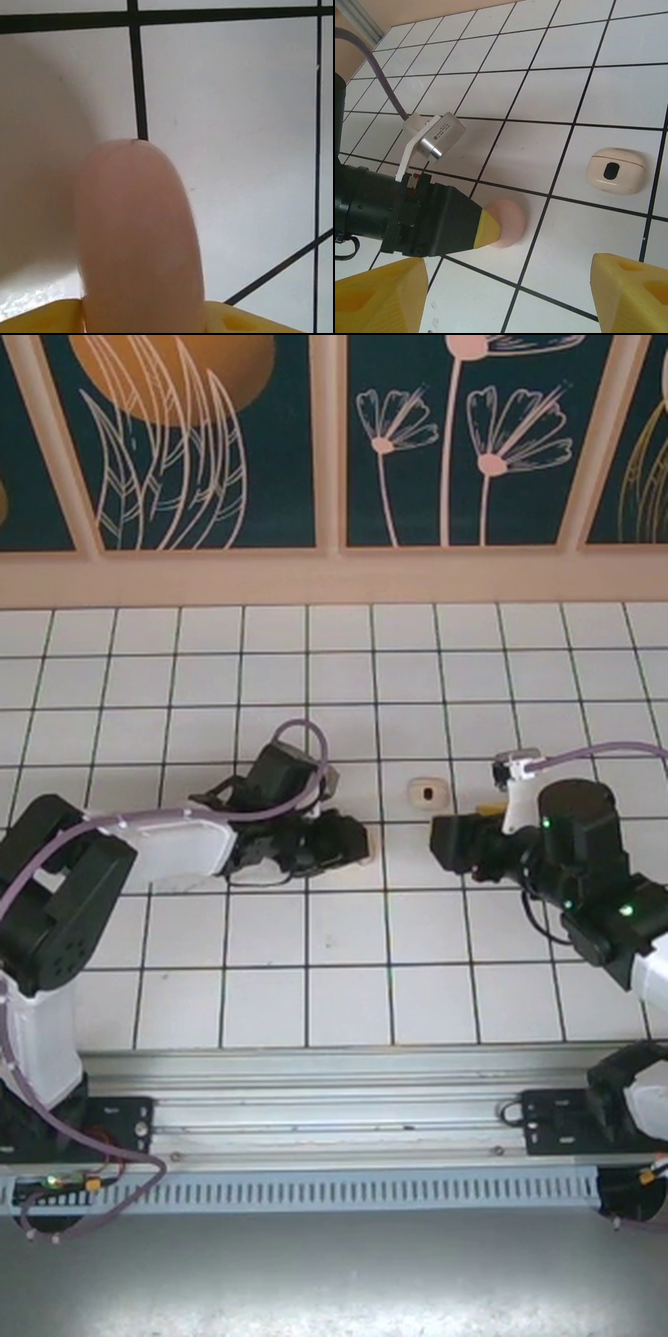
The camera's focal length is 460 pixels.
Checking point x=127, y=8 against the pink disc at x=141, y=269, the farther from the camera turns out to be point x=127, y=8.
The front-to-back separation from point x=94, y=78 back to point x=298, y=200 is 8.4 centimeters.
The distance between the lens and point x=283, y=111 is 17.7 centimeters.
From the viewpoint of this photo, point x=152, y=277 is 6.8 centimeters away.
